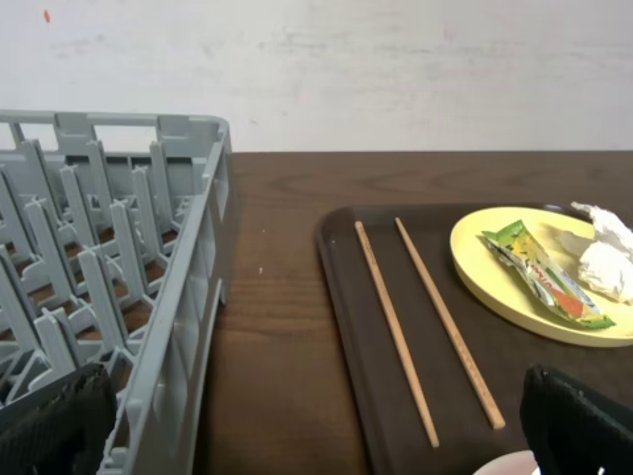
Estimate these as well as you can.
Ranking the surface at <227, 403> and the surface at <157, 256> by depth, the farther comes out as the surface at <157, 256>.
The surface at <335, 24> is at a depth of 53.1 centimeters.
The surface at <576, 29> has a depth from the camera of 57.3 centimeters.
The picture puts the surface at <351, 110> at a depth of 59.1 centimeters.
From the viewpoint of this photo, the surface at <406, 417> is 26.3 centimeters away.
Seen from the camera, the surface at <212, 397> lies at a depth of 27.2 centimeters.
